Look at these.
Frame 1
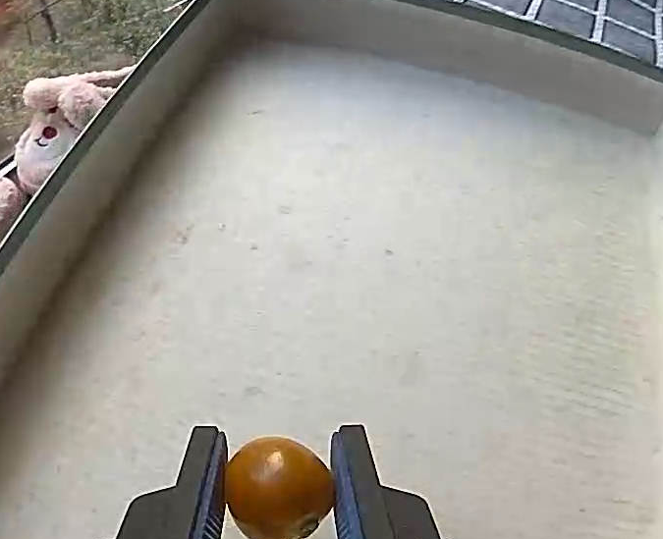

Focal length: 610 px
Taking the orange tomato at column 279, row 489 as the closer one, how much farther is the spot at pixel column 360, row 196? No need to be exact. Just about 4 inches.
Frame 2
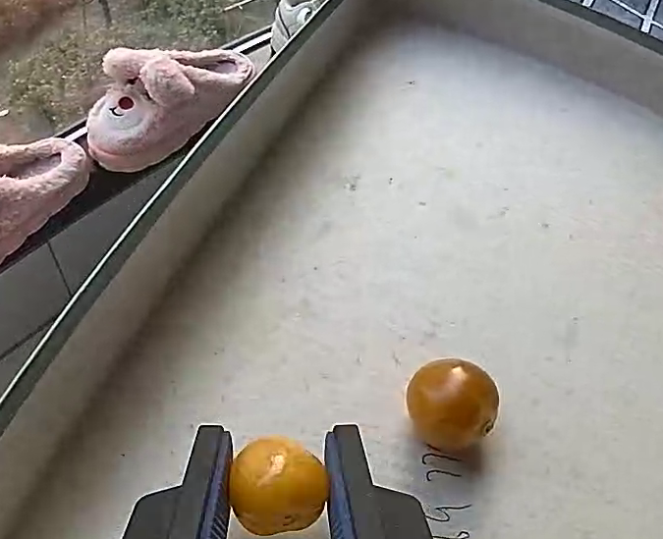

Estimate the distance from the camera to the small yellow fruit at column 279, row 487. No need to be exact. Close to 4 inches.
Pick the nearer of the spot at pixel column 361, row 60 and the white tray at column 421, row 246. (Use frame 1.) The white tray at column 421, row 246 is closest.
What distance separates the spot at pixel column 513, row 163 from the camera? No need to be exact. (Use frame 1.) I'd say 9 inches.
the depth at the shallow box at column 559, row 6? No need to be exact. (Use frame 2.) Around 9 inches.
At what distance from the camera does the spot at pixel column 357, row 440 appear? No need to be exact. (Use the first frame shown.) Around 4 inches.
